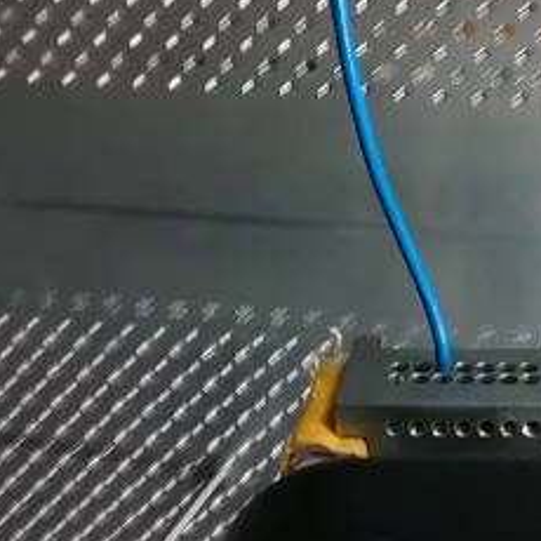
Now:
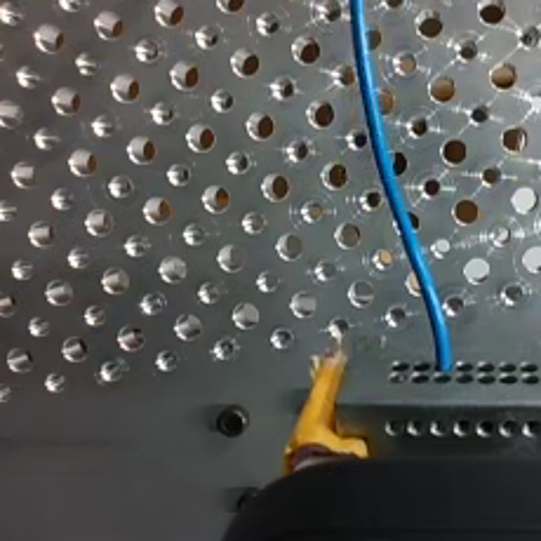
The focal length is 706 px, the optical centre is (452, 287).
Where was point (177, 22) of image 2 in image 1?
out of view
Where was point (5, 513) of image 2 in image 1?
[490, 185]
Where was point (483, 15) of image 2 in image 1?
out of view
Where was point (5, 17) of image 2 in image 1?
out of view
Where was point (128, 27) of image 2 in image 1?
out of view
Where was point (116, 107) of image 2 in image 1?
out of view
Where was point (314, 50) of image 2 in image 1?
out of view
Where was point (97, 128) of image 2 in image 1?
out of view
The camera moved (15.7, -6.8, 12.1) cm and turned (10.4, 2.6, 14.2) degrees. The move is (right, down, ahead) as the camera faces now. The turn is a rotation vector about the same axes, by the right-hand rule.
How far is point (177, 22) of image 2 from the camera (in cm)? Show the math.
Match in image 1: out of view, so can't triangulate
Estimated depth: about 22.9 cm
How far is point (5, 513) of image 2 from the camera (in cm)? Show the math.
Match in image 1: (490, 185)
Lens distortion: small
With the camera's turn undone = (490, 185) rotated by (-10.4, -2.6, -14.2) degrees = (448, 310)
Disparity in x = 448 - 5 = 443 px
Pixels from centre = 448 - 452 = -4 px
Depth = (focal length * move right - pixels from centre * move ahead) / disparity = (706 * 15.7 - (-4) * 12.1) / 443 = (11084.2 - (-48.4)) / 443 = 11132.6 / 443 = 25.1 cm
